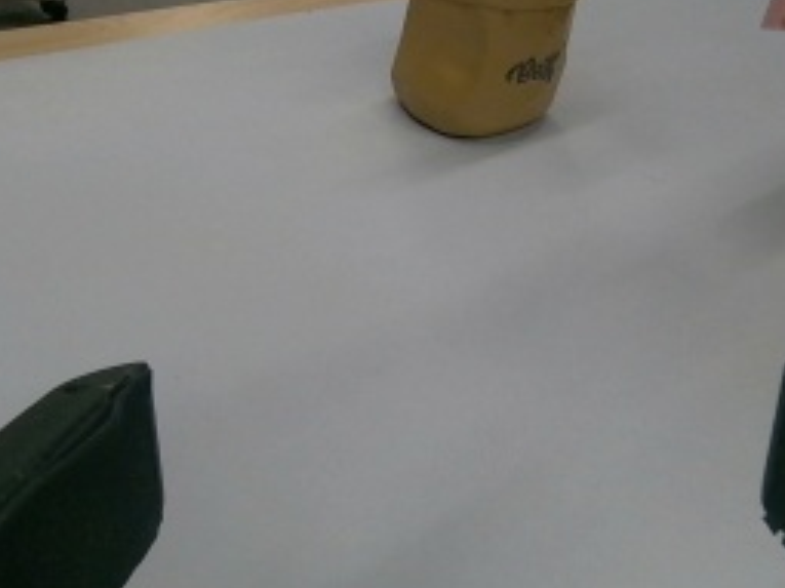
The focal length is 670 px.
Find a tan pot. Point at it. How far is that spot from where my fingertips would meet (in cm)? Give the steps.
Where the fingertips would meet: pixel (448, 389), depth ≈ 11.2 cm
Tan pot: pixel (484, 60), depth ≈ 29.3 cm
Ahead = object depth - fingertip depth = 29.3 - 11.2 = 18.1 cm
Right of the fingertips ≈ 3.3 cm
Down from the fingertips ≈ -13.4 cm
Straight-line distance = √(ahead² + right² + down²) = √(18.1² + 3.3² + (-13.4)²) = 22.8 cm
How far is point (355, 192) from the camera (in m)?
0.279
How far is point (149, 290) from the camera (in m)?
0.224
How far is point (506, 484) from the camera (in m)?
0.182
